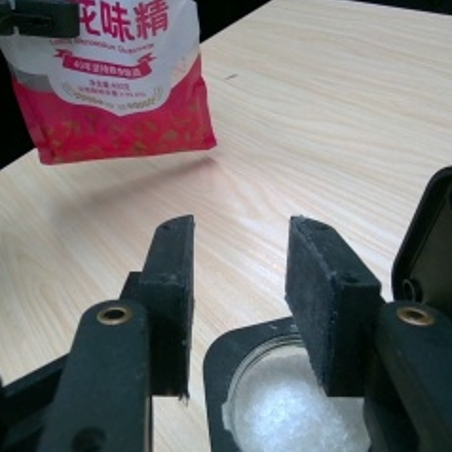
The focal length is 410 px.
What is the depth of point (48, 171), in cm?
45.7
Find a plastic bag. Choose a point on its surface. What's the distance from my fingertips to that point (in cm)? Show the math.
Where the fingertips would meet: at (239, 247), depth: about 11.2 cm
Plastic bag: at (111, 88), depth: about 31.7 cm
Forward = object depth - fingertip depth = 31.7 - 11.2 = 20.5 cm
Right of the fingertips: about -8.2 cm
Down from the fingertips: about -11.1 cm
Straight-line distance = sqrt(forward^2 + right^2 + down^2) = sqrt(20.5^2 + (-8.2)^2 + (-11.1)^2) = 24.7 cm
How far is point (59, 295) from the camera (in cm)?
33.6
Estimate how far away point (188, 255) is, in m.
0.087
